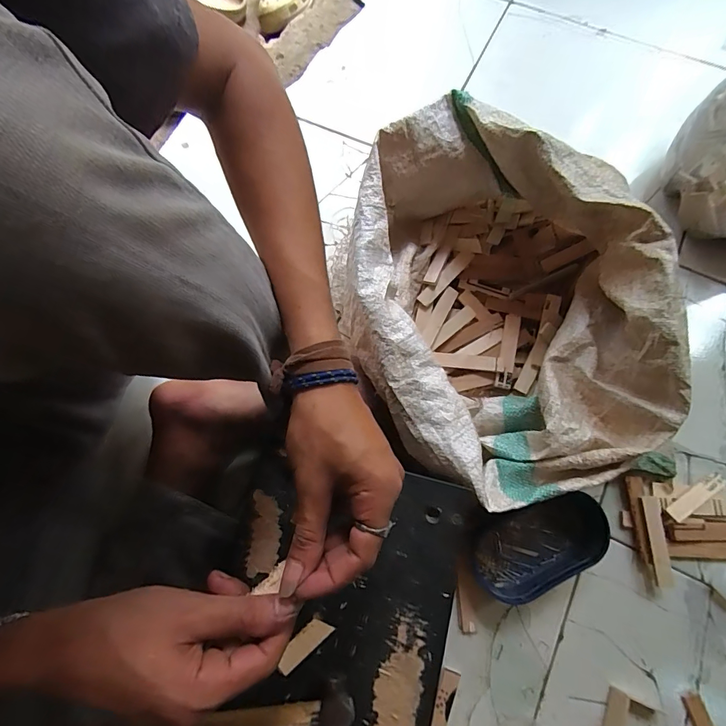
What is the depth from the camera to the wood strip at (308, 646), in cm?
35.0
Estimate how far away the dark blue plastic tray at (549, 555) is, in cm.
47.5
